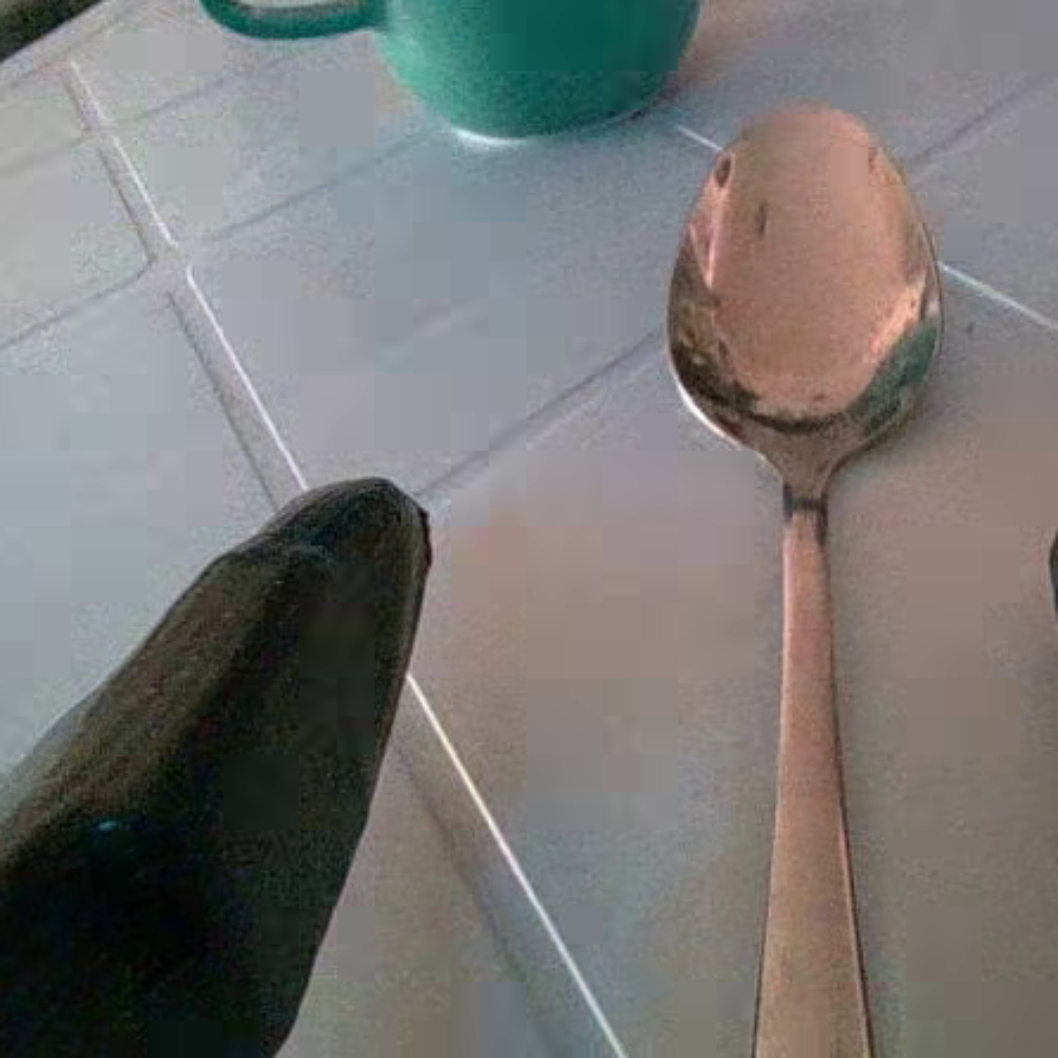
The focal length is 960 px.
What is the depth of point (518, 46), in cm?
19.4
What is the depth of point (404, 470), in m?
0.148
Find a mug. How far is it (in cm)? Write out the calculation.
Pixel: (527, 27)
Endpoints: (231, 28), (691, 28)
Size in the image = 691 - 231 = 460 px
Real size: about 9.3 cm
Depth = focal length * real size / size in the image = 960 * 9.3 / 460 = 19.4 cm
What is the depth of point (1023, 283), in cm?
15.7
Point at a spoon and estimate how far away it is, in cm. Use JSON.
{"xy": [807, 288], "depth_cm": 13.6}
